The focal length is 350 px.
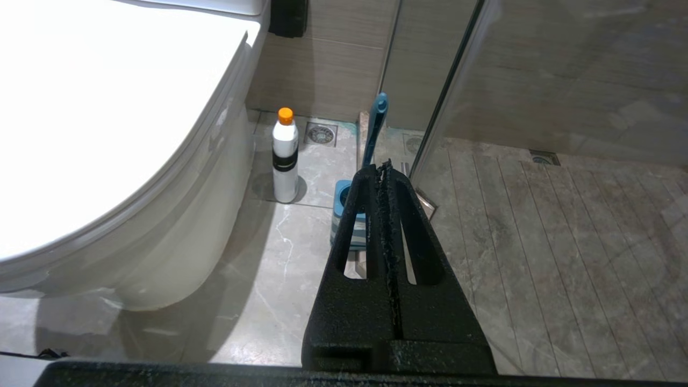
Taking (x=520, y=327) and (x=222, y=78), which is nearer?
(x=222, y=78)

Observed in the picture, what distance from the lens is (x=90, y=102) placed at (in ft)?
1.515

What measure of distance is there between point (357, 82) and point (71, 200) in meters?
0.845

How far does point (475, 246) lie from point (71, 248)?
82.9 centimetres

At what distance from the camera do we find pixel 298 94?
109.9 centimetres

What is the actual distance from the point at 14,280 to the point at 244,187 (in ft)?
1.916

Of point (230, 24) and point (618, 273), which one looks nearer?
point (230, 24)

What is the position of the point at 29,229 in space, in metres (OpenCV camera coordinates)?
(-0.315, 0.035, 0.339)

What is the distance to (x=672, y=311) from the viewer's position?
2.653 feet

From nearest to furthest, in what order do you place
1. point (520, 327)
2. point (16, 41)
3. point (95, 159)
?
1. point (95, 159)
2. point (16, 41)
3. point (520, 327)

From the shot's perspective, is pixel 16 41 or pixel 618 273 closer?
pixel 16 41

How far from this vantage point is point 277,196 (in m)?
0.909

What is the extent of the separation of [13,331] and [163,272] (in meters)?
0.346

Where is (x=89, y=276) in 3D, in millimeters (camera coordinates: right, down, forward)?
(-318, 101, 423)

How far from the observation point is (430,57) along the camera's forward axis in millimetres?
954

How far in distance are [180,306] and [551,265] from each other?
0.892 m

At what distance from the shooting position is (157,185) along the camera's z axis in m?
0.429

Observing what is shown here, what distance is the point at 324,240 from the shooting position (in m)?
0.896

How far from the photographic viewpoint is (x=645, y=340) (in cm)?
75.5

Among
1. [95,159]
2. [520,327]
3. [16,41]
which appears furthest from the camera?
[520,327]

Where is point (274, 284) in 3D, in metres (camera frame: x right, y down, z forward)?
(-0.163, 0.207, 0.796)

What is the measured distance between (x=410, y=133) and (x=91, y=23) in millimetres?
867

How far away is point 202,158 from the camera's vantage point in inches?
20.21
